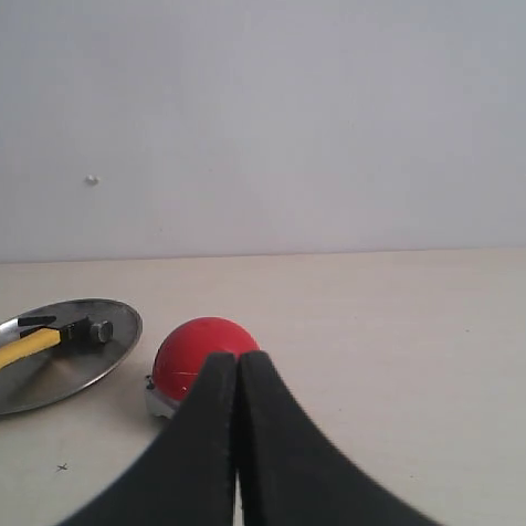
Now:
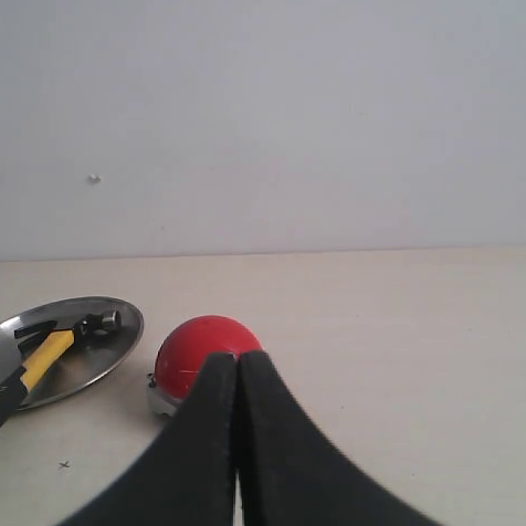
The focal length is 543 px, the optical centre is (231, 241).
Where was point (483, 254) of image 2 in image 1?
[480, 255]
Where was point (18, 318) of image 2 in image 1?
[16, 320]
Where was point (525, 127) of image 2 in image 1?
[522, 129]
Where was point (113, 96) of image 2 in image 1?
[111, 98]
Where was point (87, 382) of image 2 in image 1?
[85, 384]
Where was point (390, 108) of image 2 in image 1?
[387, 110]
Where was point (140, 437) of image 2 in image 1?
[138, 439]
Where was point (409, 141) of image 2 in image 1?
[406, 143]
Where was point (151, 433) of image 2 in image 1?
[150, 435]
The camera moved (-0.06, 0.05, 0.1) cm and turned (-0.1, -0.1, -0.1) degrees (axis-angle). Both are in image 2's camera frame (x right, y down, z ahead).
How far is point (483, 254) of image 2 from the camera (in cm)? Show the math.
In image 1: (480, 255)
Lens distortion: small
Without the rotation = (480, 255) rotated by (0.1, 0.1, 0.1) degrees = (481, 254)
Disparity in x = 481 - 483 = -2 px, too small to triangulate
Depth by eye ~ 65.9 cm
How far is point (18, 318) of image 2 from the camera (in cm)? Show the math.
In image 1: (16, 320)
Lens distortion: small
Without the rotation = (16, 320) rotated by (0.1, 0.1, 0.1) degrees = (17, 319)
Disparity in x = 17 - 18 = -1 px, too small to triangulate
Depth by eye ~ 66.2 cm
